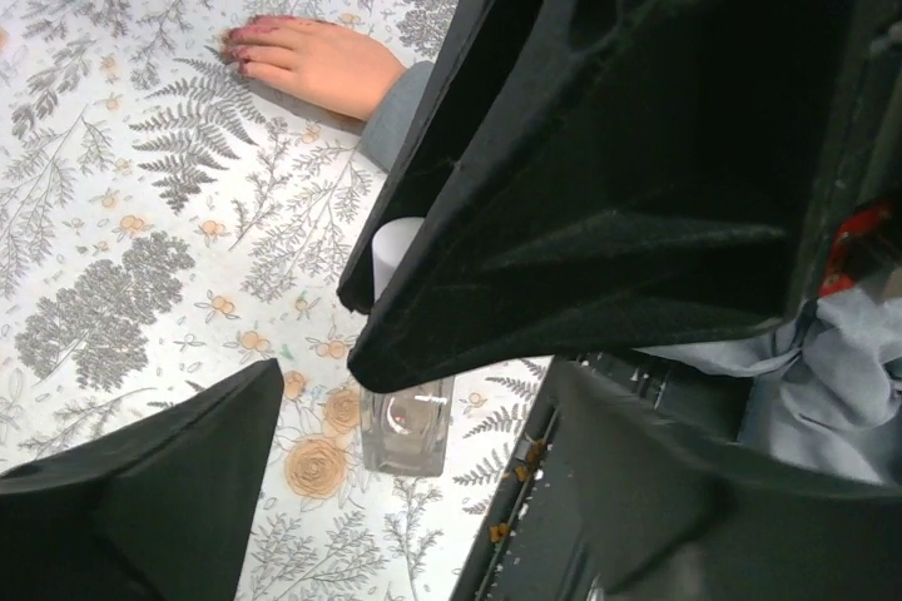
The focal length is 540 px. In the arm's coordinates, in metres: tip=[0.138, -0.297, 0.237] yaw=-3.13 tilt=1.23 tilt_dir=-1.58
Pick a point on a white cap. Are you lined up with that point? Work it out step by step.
White cap: pixel (392, 238)
Where the gripper would land if it went straight down: (415, 374)
Gap right in the picture ≈ -0.008 m
Gap up in the picture ≈ 0.014 m
Picture right, in the arm's axes = (cos(yaw), sin(yaw)) = (cos(-3.13), sin(-3.13)) = (-1.000, -0.012)
Picture up, in the arm's axes = (-sin(yaw), cos(yaw)) = (0.012, -1.000)
Move = gap right × picture right + gap up × picture up = -0.008 × (-1.000, -0.012) + 0.014 × (0.012, -1.000) = (0.008, -0.014) m
Target = tip + move = (0.138, -0.297) + (0.008, -0.014) = (0.146, -0.311) m
Distance to move = √(0.008² + (-0.014)²) = 0.016 m
Lined up (within 0.02 m)? 0.016 < 0.02, so yes
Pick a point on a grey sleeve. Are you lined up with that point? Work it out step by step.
Grey sleeve: pixel (386, 130)
Where the gripper would land if it went straight down: (415, 374)
Gap right in the picture ≈ -0.013 m
Gap up in the picture ≈ 0.227 m
Picture right, in the arm's axes = (cos(yaw), sin(yaw)) = (cos(-3.13), sin(-3.13)) = (-1.000, -0.012)
Picture up, in the arm's axes = (-sin(yaw), cos(yaw)) = (0.012, -1.000)
Move = gap right × picture right + gap up × picture up = -0.013 × (-1.000, -0.012) + 0.227 × (0.012, -1.000) = (0.016, -0.227) m
Target = tip + move = (0.138, -0.297) + (0.016, -0.227) = (0.154, -0.524) m
Distance to move = √(0.016² + (-0.227)²) = 0.228 m
Lined up (within 0.02 m)? 0.228 ≥ 0.02, so no
